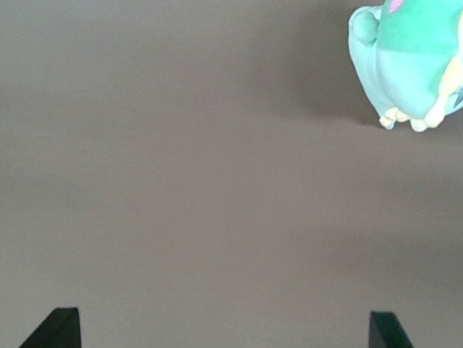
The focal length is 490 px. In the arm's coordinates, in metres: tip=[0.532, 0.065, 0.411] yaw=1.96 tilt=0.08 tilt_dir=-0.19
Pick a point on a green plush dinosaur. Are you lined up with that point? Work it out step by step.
Green plush dinosaur: pixel (426, 50)
Where the gripper would land: (265, 129)
Offset right in the picture ≈ 0.131 m
Offset up in the picture ≈ 0.088 m
Picture right, in the arm's axes = (cos(yaw), sin(yaw)) = (cos(1.96), sin(1.96)) = (-0.379, 0.925)
Picture up, in the arm's axes = (-sin(yaw), cos(yaw)) = (-0.925, -0.379)
Move = offset right · picture right + offset up · picture up = 0.131 · (-0.379, 0.925) + 0.088 · (-0.925, -0.379) = (-0.131, 0.088) m
Goal = tip + move = (0.532, 0.065) + (-0.131, 0.088) = (0.401, 0.153) m
Distance to move = √((-0.131)² + 0.088²) = 0.158 m
Lined up (within 0.02 m)? 0.158 ≥ 0.02, so no
